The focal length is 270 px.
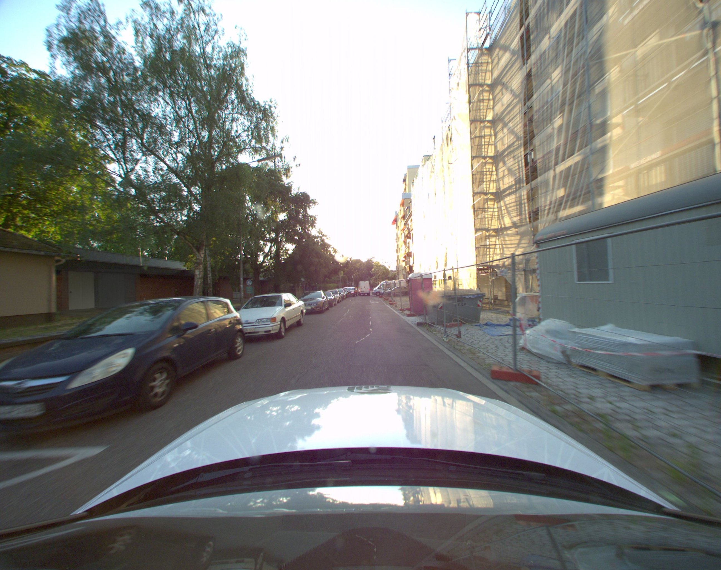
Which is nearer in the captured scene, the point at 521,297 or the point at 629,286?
the point at 629,286

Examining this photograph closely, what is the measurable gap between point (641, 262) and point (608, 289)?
0.74 metres

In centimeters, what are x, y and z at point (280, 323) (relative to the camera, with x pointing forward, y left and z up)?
(839, 265, -124)

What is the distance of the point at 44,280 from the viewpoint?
41.3 ft

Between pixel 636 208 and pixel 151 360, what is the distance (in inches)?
298

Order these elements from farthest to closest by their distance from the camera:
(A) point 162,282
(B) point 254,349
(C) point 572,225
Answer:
1. (A) point 162,282
2. (B) point 254,349
3. (C) point 572,225

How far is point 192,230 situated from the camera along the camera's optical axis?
11.9 m

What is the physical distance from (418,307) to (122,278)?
25627mm

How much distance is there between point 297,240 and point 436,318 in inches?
812

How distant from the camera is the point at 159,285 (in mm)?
27352

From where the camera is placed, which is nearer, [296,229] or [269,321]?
[269,321]

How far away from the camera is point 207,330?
4.88 meters

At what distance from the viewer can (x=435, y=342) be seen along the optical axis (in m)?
7.54

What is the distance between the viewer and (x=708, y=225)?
11.4ft

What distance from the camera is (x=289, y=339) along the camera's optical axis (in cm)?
819

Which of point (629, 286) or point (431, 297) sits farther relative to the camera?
point (431, 297)

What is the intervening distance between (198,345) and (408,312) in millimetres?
12621

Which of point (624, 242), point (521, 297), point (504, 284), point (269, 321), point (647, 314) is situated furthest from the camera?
point (504, 284)

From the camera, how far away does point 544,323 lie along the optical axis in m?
5.60

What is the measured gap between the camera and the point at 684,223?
1920mm

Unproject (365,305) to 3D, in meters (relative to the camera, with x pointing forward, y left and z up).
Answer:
(23.06, 0.03, -1.89)

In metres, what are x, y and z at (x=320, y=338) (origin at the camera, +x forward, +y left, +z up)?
(8.08, 1.34, -1.64)

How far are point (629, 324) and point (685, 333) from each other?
0.74 metres
